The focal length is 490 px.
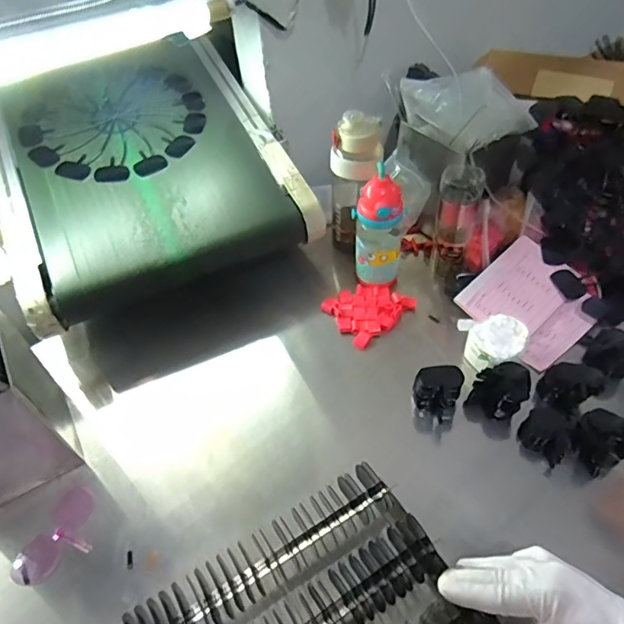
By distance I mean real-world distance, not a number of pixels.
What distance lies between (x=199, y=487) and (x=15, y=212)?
1.759 feet

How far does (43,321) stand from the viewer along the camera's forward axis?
70.4cm

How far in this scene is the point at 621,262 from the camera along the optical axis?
0.795 metres

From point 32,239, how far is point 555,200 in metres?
0.872

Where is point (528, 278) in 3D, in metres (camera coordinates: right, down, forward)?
(0.362, -0.055, 0.812)

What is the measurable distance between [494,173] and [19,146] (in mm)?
856

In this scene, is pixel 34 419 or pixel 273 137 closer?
pixel 34 419

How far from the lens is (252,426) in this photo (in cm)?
70.9

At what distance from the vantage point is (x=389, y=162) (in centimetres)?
90.1

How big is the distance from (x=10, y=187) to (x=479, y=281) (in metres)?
0.798

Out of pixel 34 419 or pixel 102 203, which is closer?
pixel 34 419

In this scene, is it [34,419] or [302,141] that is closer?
[34,419]

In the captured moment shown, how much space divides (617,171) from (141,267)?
848 millimetres

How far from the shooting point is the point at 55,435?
61.2 centimetres

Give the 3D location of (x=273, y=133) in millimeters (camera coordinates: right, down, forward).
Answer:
(-72, -336, 913)

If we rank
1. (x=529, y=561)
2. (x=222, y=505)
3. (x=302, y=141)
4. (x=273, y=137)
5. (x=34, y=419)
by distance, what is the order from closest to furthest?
(x=529, y=561) → (x=34, y=419) → (x=222, y=505) → (x=273, y=137) → (x=302, y=141)

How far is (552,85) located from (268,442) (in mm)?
867

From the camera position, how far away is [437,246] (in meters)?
0.842

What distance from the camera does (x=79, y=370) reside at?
2.586 ft

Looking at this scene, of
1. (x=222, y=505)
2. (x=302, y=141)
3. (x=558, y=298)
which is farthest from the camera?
(x=302, y=141)

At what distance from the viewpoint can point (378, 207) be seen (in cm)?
73.7

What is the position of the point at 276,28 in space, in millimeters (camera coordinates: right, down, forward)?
(-62, -492, 842)

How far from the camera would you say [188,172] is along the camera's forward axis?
2.797 ft
